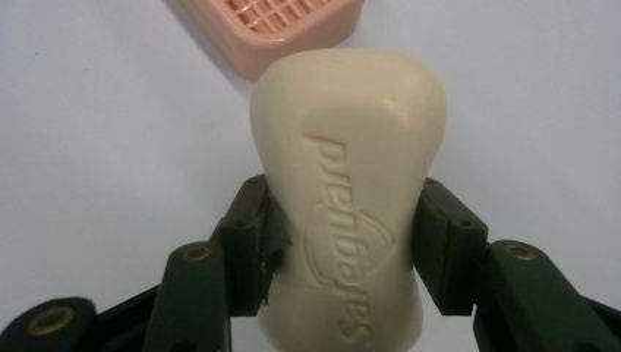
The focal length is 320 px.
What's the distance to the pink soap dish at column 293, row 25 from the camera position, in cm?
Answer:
15.3 cm
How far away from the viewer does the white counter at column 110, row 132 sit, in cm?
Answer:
16.2 cm
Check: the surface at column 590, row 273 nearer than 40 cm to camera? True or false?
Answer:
True
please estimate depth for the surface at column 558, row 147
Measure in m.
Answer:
0.198 m
